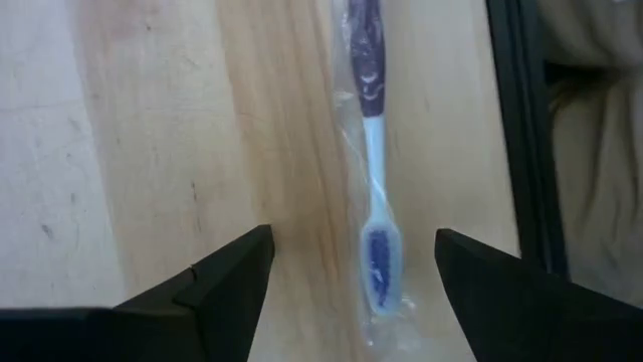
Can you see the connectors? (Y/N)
N
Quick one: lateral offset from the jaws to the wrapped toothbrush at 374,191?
right: 7 mm
